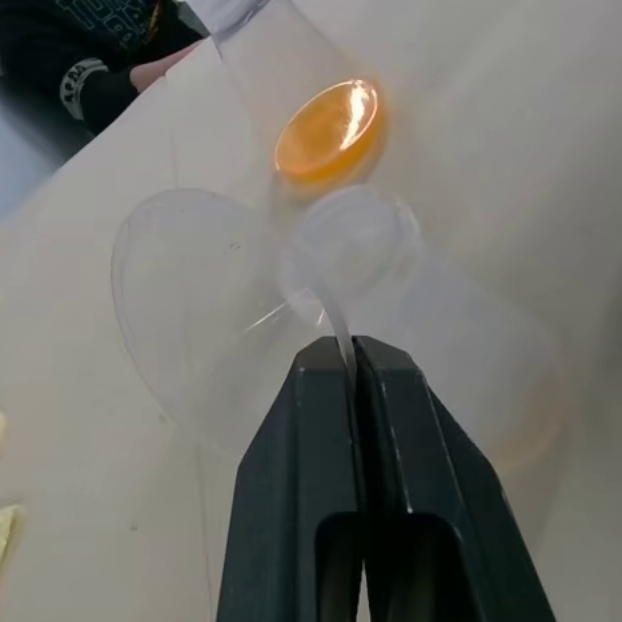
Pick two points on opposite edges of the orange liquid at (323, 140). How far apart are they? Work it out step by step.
True size ~ 8.4 cm
Edge pixels: (288, 176), (376, 89)
Size in the image = sqrt((376 - 288)**2 + (176 - 89)**2) = 124 px
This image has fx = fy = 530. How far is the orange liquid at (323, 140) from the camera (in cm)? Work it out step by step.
Distance = focal length * true size / size in the image = 530 * 8.4 / 124 = 35.9 cm
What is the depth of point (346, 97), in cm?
36.6
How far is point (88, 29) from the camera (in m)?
1.02
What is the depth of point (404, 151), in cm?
32.4
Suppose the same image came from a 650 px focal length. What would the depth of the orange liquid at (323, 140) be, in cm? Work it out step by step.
Distance = focal length * true size / size in the image = 650 * 8.4 / 124 = 44.0 cm
